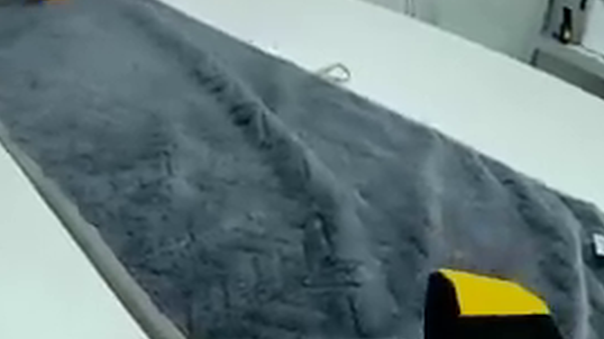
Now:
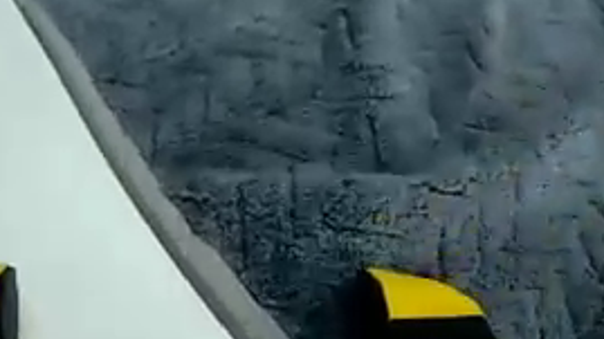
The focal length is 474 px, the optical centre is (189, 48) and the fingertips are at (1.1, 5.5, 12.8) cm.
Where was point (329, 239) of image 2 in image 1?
out of view
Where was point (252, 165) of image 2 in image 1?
[267, 336]
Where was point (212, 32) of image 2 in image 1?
[213, 228]
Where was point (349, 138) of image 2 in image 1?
[334, 315]
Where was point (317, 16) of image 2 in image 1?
[295, 218]
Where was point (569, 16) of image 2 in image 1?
[492, 205]
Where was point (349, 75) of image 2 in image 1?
[328, 267]
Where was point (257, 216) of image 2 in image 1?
out of view
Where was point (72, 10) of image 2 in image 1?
[91, 198]
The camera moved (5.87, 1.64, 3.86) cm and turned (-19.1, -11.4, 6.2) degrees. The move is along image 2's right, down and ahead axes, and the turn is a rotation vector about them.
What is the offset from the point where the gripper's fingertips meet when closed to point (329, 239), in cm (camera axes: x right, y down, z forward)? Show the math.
Match in image 1: out of view, so can't triangulate
Estimated depth ≈ 12.6 cm
Right of the camera ≈ 4.1 cm
Down from the camera ≈ 5.6 cm
From the fingertips = (right, down, depth) − fingertips = (4.1, 5.6, 12.6) − (1.1, 5.5, 12.8) = (3.0, 0.1, -0.2) cm
Between the fingers? maybe
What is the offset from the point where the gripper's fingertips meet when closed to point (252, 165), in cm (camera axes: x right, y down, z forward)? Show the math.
Match in image 1: (267, 336)
Lens distortion: too large to triangulate
Estimated depth ≈ 15.0 cm
Right of the camera = (x − centre x) × depth ÷ focal length = (252 − 189) × 15.0 ÷ 474 = 2.0 cm
Down from the camera = (y − centre y) × depth ÷ focal length = (165 − 48) × 15.0 ÷ 474 = 3.7 cm
From the fingertips = (right, down, depth) − fingertips = (2.0, 3.7, 15.0) − (1.1, 5.5, 12.8) = (0.9, -1.8, 2.2) cm
Between the fingers? no
